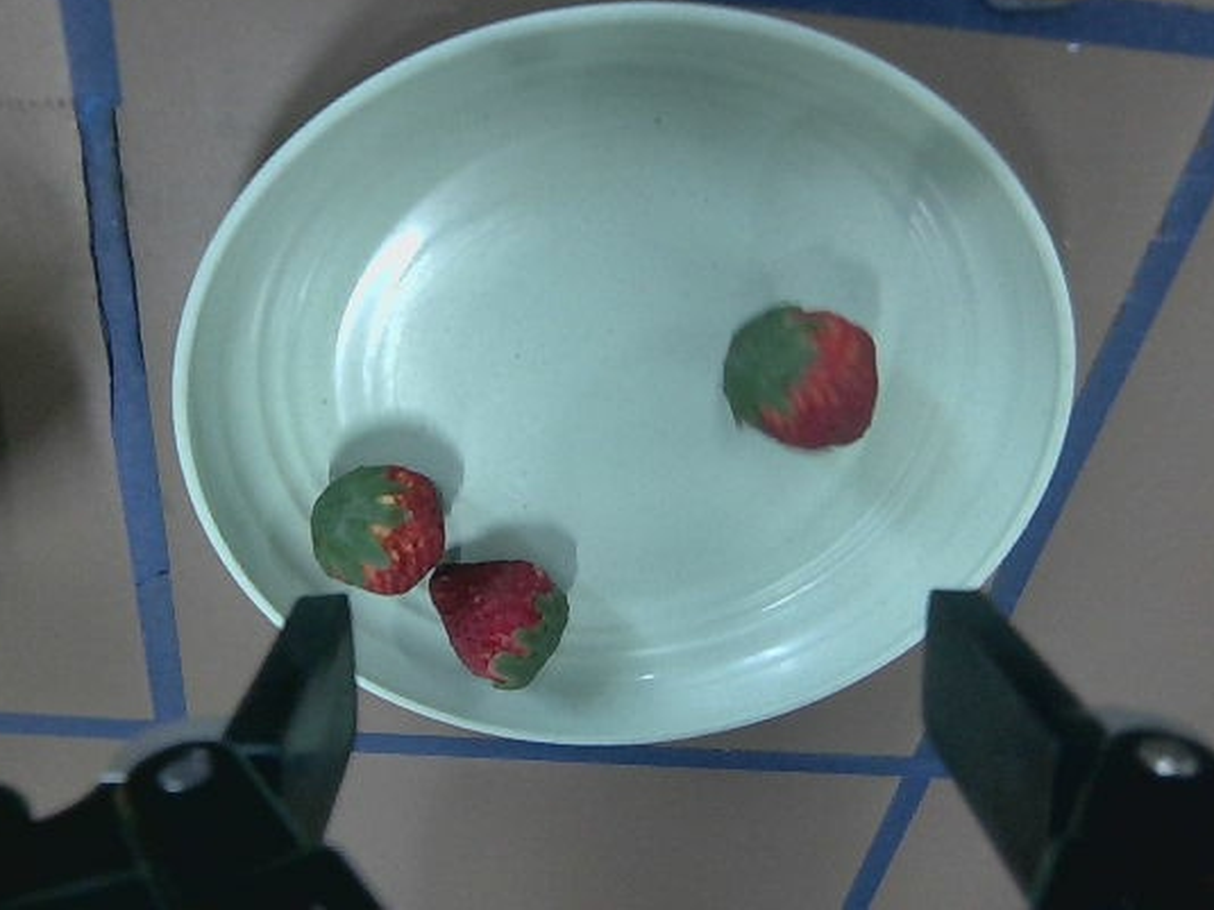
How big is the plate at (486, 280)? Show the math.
Actual span: about 19.2 cm
Opposite edges: (175, 373), (1072, 373)
Apparent span = 1072 - 175 = 897 px
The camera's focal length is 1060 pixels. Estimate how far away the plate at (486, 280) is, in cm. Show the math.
Depth = focal length * actual span / apparent span = 1060 * 19.2 / 897 = 22.7 cm
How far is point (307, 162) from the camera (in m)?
0.202
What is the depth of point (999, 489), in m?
0.255
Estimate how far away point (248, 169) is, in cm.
22.6
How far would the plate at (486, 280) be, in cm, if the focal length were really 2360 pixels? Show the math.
Depth = focal length * actual span / apparent span = 2360 * 19.2 / 897 = 50.5 cm
